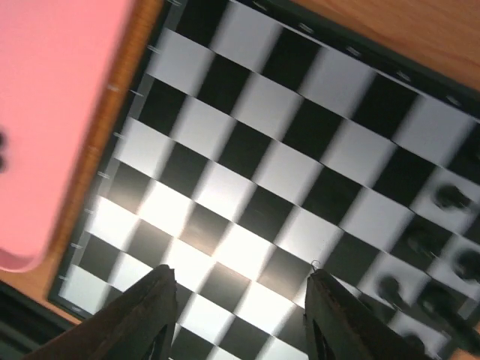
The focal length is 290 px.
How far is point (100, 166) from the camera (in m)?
0.212
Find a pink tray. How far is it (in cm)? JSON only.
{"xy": [58, 44], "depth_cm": 21.5}
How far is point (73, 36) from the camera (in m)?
0.213
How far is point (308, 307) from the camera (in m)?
0.089
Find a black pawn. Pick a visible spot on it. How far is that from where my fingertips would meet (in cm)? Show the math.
Where the fingertips would meet: pixel (243, 283), depth: about 9.5 cm
Black pawn: pixel (466, 266), depth: about 17.7 cm
Forward = object depth - fingertip depth = 17.7 - 9.5 = 8.2 cm
Right of the fingertips: about 13.7 cm
Down from the fingertips: about 1.9 cm
Distance = sqrt(forward^2 + right^2 + down^2) = sqrt(8.2^2 + 13.7^2 + 1.9^2) = 16.1 cm
